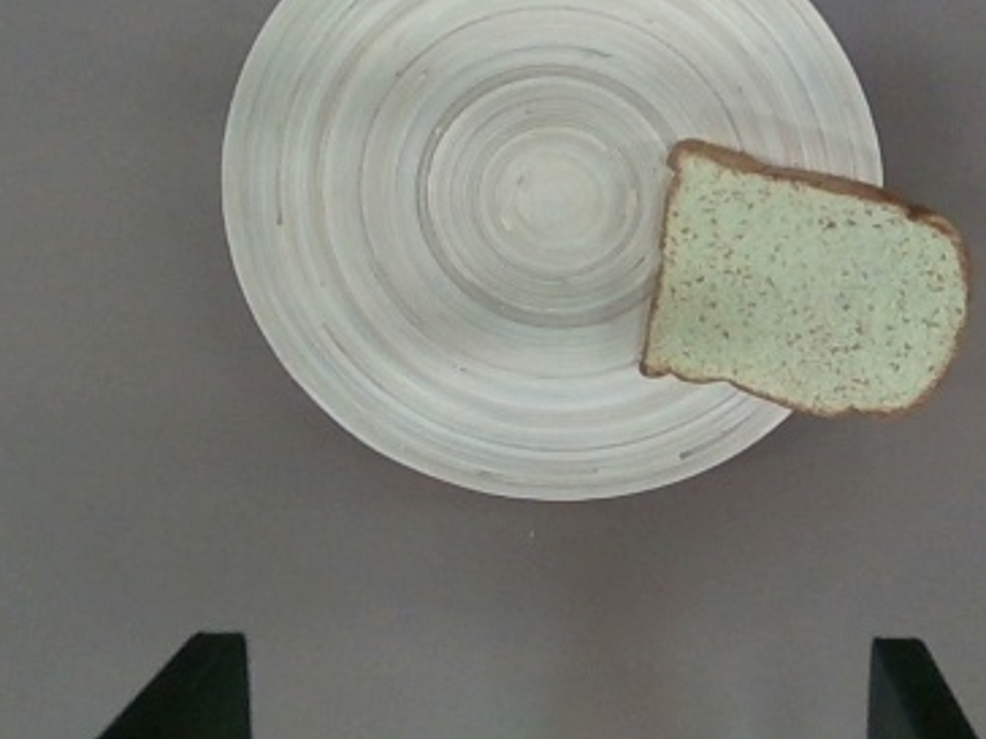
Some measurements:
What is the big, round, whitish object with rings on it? It is a plate.
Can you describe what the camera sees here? A pale round plate with circular ring markings sits on a plain grey surface. A speckled slice of bread with a brown crust rests on the plate's right side and hangs over its edge. Two dark gripper fingers show at the bottom corners.
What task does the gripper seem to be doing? It seems to be putting a slice of bread on a plate or picking it up from there.
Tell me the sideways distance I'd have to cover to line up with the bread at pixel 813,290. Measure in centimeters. 9.3cm to the right
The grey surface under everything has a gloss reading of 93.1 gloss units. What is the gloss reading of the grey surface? The grey surface has a gloss reading of 93.1 gloss units.
